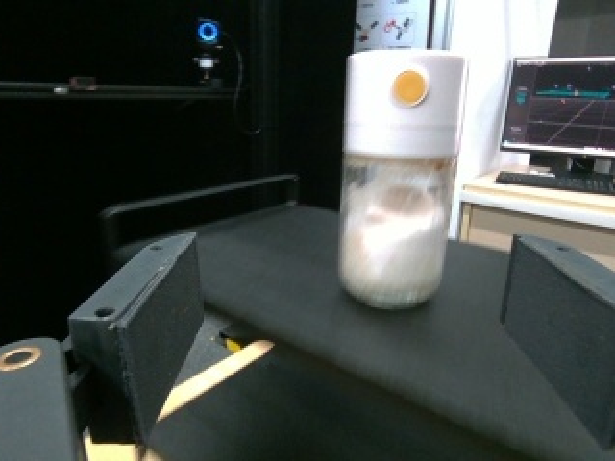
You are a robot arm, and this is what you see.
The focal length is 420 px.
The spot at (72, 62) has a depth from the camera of 116 cm.
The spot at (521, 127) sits 149 cm from the camera.
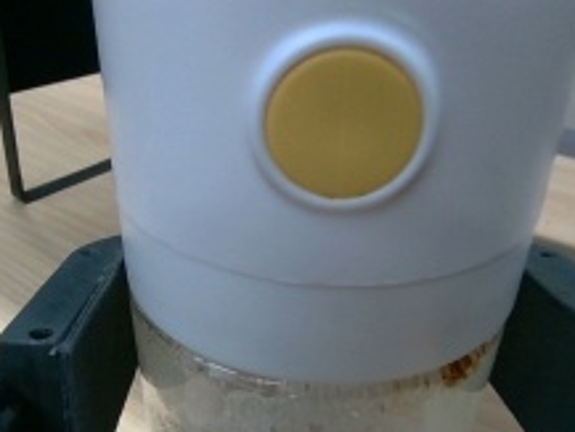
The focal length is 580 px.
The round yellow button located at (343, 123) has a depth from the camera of 5 cm.
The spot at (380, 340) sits 7 cm from the camera.
